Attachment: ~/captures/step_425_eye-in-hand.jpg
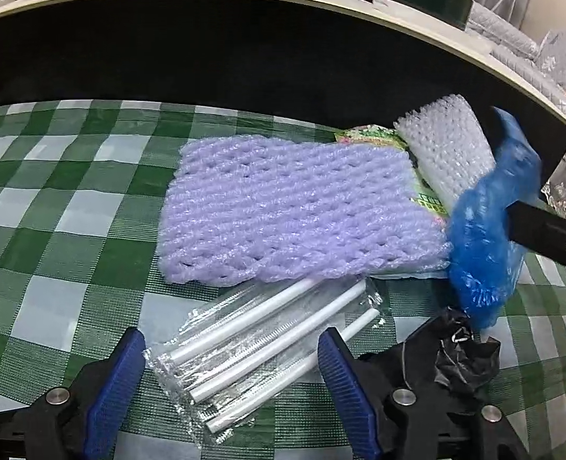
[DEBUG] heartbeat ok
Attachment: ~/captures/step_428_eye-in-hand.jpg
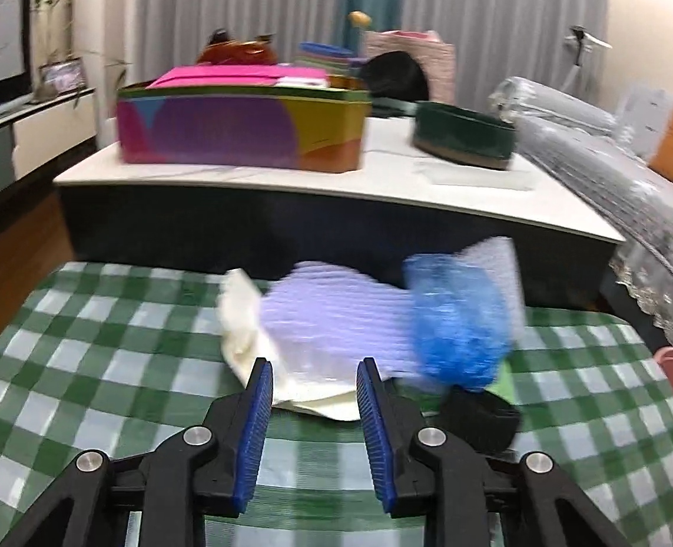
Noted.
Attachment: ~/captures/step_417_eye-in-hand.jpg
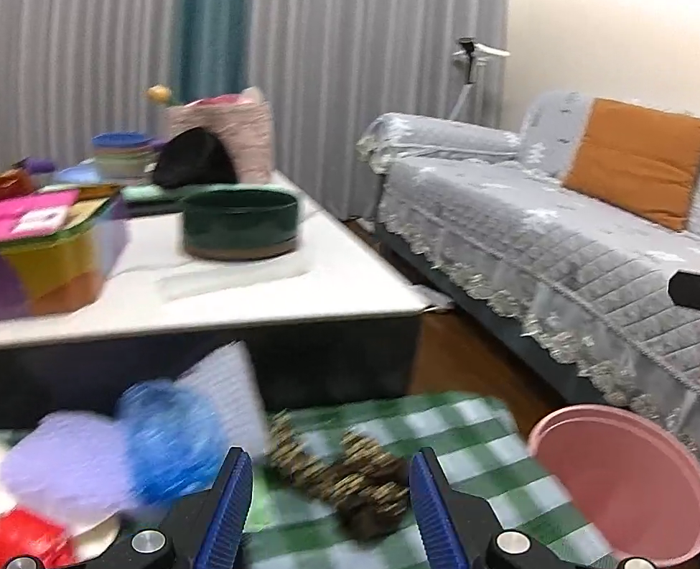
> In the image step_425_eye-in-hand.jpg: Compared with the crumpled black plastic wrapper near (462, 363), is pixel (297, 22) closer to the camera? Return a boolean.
false
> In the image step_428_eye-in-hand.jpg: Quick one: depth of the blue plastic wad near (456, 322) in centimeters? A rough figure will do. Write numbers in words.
twenty-two centimetres
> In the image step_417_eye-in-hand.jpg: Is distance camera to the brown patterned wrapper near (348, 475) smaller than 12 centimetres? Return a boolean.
false
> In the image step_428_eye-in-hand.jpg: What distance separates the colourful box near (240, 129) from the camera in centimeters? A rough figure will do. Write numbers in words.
twenty-nine centimetres
